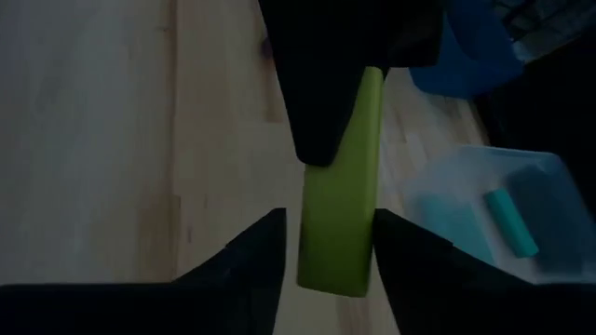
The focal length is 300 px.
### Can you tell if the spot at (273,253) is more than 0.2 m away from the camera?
no

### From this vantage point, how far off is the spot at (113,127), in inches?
Roughly 7.6 in.

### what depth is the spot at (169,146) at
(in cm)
The camera is 20.4 cm from the spot at (169,146).

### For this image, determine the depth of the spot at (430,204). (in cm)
Maybe 29.6 cm.

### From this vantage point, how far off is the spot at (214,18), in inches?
About 10.4 in from the camera.

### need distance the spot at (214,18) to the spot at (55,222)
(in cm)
approx 20.0 cm

